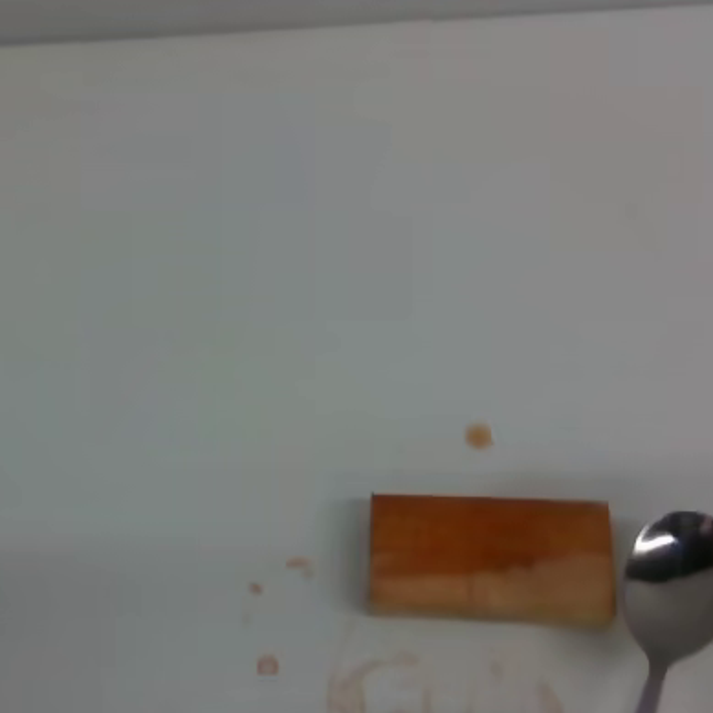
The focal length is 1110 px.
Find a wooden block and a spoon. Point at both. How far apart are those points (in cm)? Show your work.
Wooden block: pixel (448, 554), depth ≈ 28.6 cm
Spoon: pixel (684, 567), depth ≈ 27.1 cm
Difference in the image plane ≈ 5.3 cm
Depth difference = 28.6 - 27.1 = 1.5 cm
Distance = √(difference in the image plane² + depth difference²) = √(5.3² + 1.5²) = 5.5 cm
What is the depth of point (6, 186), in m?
0.391
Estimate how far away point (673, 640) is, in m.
0.268
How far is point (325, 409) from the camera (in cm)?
33.1
